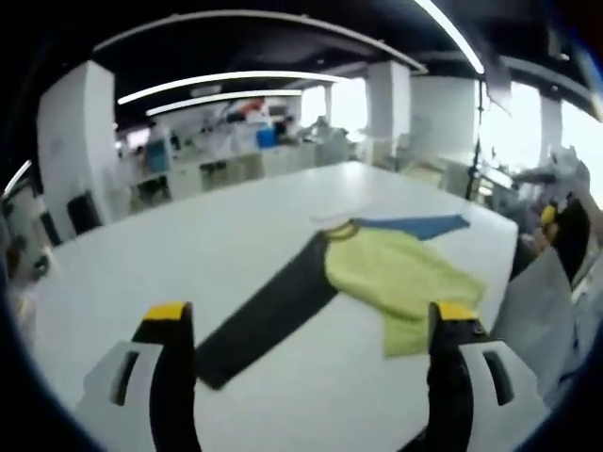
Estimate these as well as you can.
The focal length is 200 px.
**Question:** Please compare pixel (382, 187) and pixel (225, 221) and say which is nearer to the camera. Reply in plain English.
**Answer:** pixel (225, 221)

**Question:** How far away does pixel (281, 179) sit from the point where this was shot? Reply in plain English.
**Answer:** It's 108.6 centimeters away.

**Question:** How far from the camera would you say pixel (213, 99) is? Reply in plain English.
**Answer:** That's 455.0 centimeters.

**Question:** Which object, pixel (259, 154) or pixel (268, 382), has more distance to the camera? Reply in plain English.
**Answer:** Pixel (259, 154), by depth.

